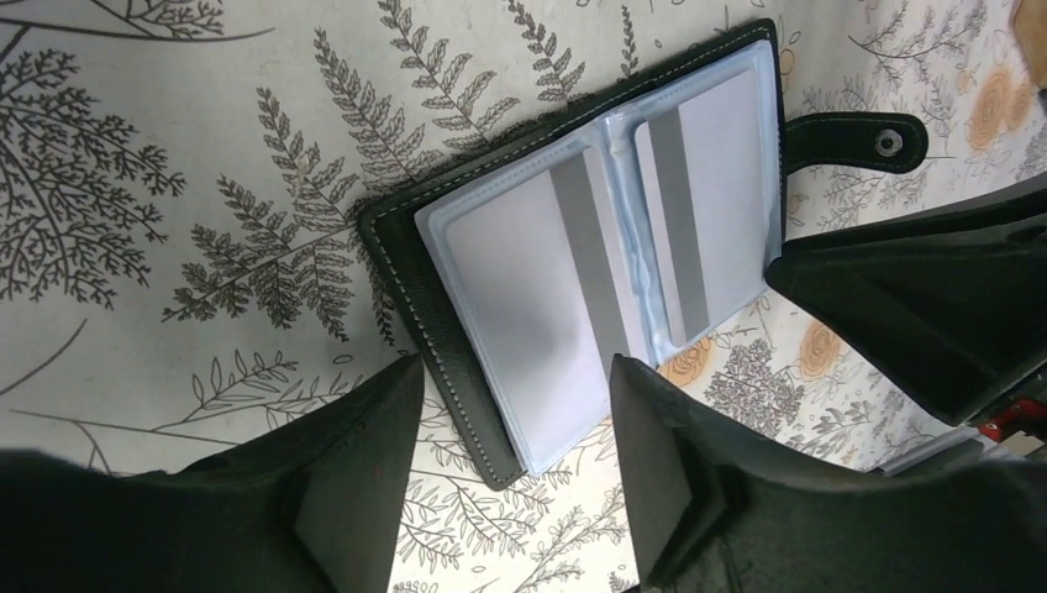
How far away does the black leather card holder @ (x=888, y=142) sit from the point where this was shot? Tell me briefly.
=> 19.0 centimeters, roughly.
